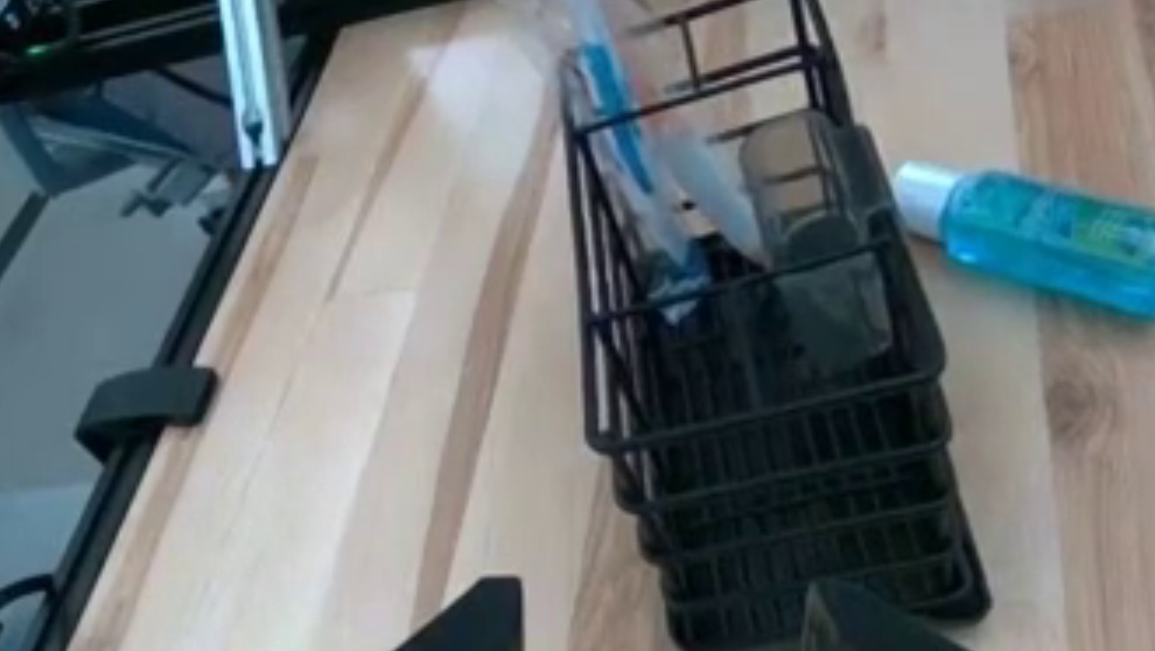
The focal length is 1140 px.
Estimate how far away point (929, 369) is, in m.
0.237
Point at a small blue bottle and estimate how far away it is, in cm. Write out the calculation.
Location: (1097, 250)
Edges: (1029, 286), (1052, 187)
Span in pixels = √((1052 − 1029)² + (286 − 187)²) = 102 px
Actual span ≈ 3.1 cm
Distance = focal length × actual span ÷ span in pixels = 1140 × 3.1 ÷ 102 = 34.6 cm
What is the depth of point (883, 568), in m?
0.281
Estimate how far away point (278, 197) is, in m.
0.519
